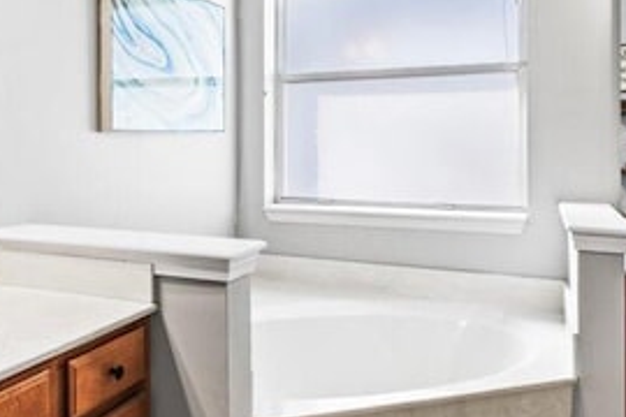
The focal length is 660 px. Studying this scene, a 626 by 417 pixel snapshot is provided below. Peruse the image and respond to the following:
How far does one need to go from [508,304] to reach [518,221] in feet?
1.19

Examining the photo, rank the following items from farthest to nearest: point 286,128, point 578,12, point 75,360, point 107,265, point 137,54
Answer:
point 286,128, point 578,12, point 137,54, point 107,265, point 75,360

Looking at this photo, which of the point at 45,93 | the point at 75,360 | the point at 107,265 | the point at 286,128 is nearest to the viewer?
the point at 75,360

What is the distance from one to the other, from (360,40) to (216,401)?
7.13 ft

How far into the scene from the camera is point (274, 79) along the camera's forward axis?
3434mm

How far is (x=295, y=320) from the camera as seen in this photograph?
2893 millimetres

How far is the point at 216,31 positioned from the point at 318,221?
107cm

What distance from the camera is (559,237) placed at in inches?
120

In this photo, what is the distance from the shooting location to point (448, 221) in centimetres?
316

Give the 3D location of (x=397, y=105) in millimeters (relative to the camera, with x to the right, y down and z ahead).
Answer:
(403, -521, 3335)

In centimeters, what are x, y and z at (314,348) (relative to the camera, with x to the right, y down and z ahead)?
(-1, 58, 290)

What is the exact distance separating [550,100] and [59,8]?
2085 mm

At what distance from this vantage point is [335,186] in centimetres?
344

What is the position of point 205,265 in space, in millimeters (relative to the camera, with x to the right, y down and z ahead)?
(-271, 136, 1625)

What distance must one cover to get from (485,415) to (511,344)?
57 centimetres

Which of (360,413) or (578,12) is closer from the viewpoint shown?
(360,413)

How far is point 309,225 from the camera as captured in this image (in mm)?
3384

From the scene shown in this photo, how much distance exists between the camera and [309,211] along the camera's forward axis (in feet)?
11.0

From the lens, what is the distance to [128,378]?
5.32 ft

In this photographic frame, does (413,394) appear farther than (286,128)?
No

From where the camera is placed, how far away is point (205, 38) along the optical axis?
9.82 ft

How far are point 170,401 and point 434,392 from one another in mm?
832

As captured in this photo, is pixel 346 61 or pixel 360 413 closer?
pixel 360 413
